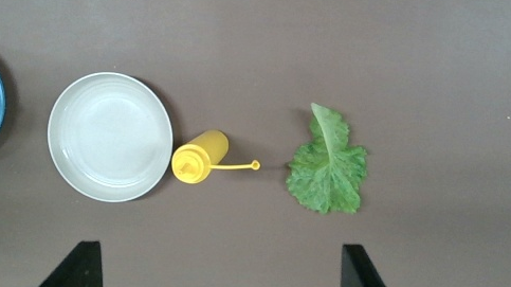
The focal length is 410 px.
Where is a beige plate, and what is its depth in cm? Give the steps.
Location: (110, 136)
Edges: (110, 72), (110, 201)
Size in pixels = 201 - 72 = 129 px
Physical size ≈ 19.8 cm
Depth = focal length * physical size / size in pixels = 410 * 19.8 / 129 = 62.9 cm
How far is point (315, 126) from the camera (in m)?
0.60
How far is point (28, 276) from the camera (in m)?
0.68
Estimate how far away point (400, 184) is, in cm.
60.3
